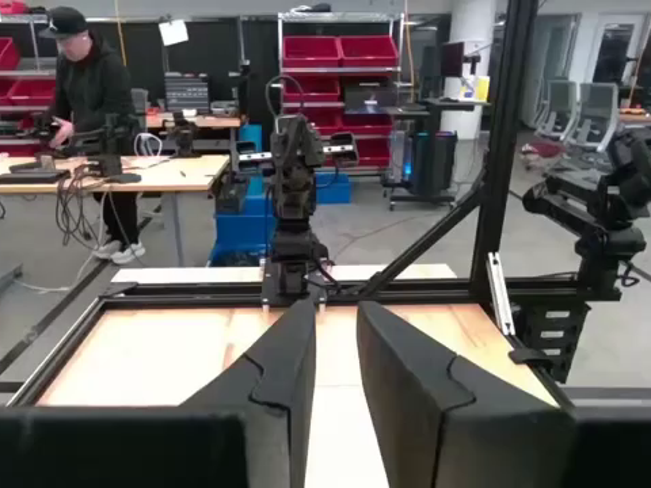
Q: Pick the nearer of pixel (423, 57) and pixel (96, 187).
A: pixel (96, 187)
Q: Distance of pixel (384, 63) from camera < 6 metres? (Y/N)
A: Y
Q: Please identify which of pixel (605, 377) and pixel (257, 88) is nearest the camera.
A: pixel (605, 377)
